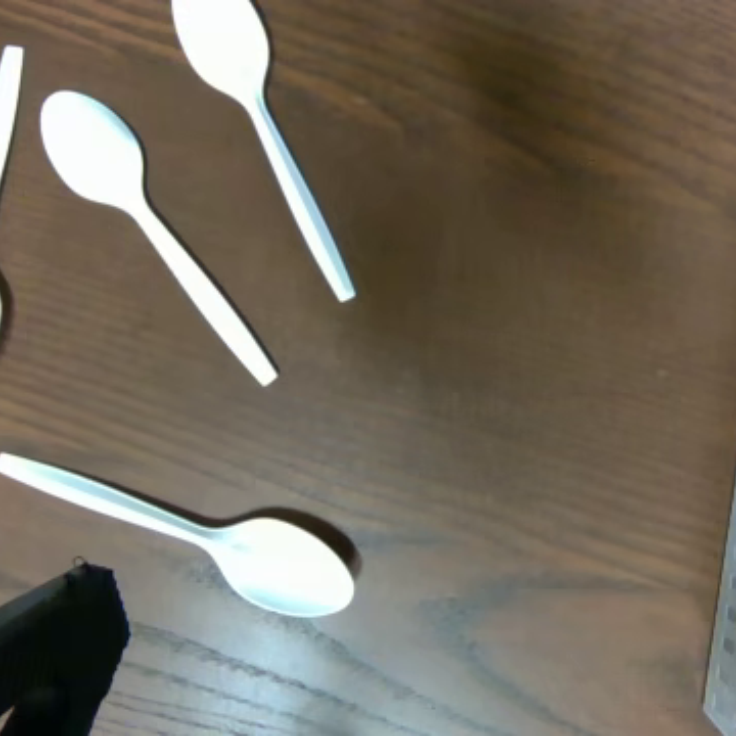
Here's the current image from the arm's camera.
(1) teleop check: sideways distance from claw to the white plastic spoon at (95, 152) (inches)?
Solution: Left: 5.9 inches
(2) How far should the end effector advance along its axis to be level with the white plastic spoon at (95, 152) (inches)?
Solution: 9.5 inches
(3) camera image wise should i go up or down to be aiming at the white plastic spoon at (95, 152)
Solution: Up
